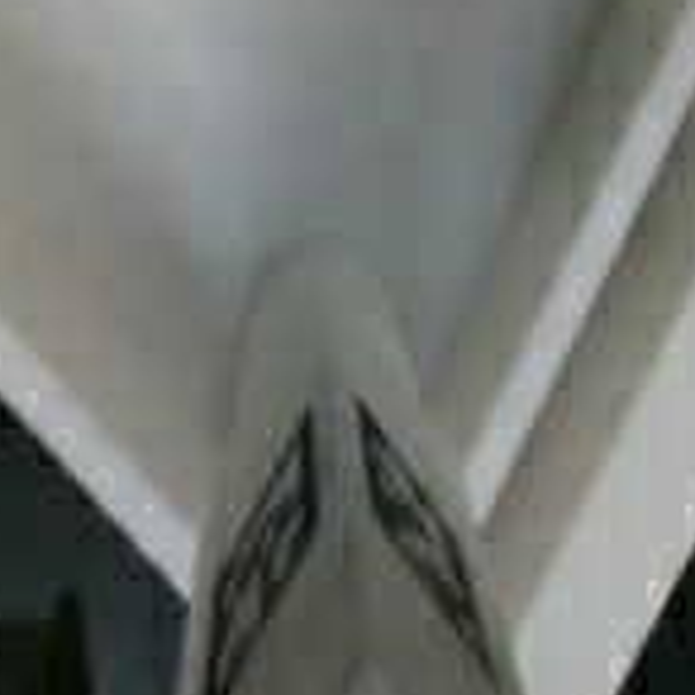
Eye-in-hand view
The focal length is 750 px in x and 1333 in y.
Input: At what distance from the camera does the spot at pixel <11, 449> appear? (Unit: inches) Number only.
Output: 5.9
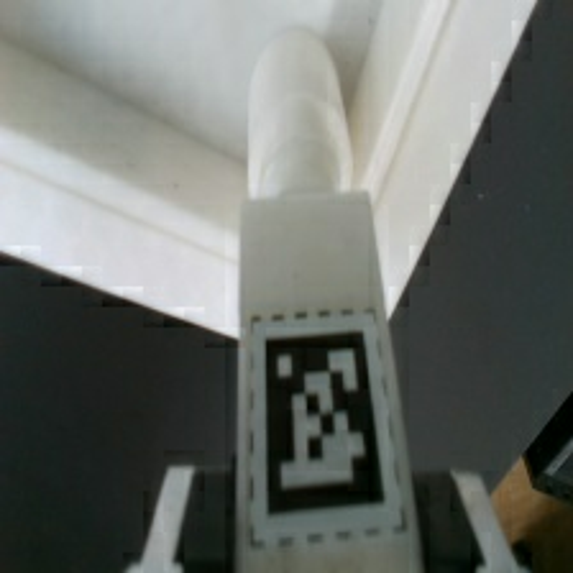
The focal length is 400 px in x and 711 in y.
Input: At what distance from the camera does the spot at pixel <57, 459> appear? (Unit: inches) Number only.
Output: 8.7
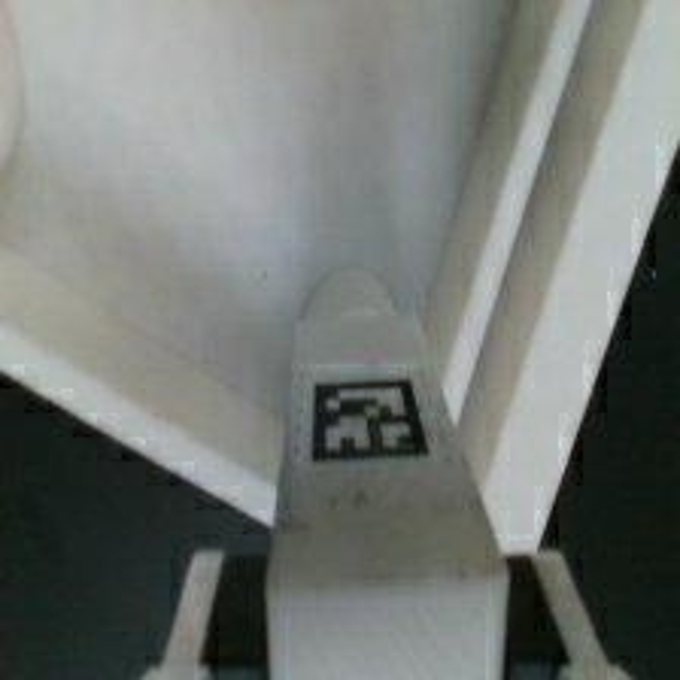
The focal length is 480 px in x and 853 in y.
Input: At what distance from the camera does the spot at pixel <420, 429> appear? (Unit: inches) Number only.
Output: 3.1
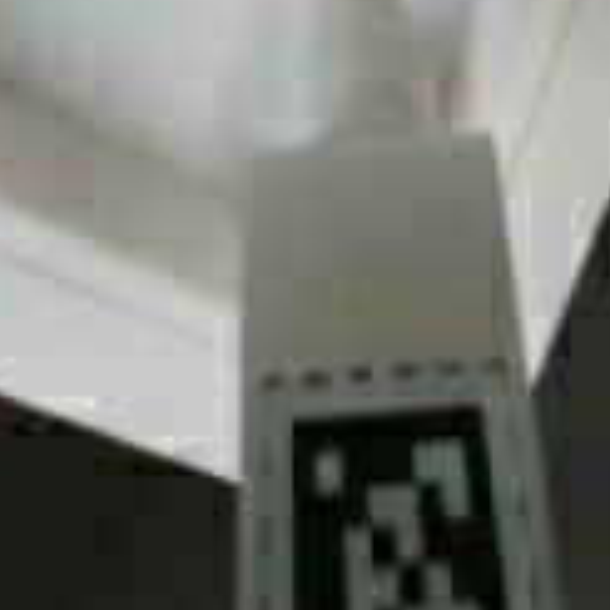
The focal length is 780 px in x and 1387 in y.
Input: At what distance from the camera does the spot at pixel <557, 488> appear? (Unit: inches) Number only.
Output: 9.4
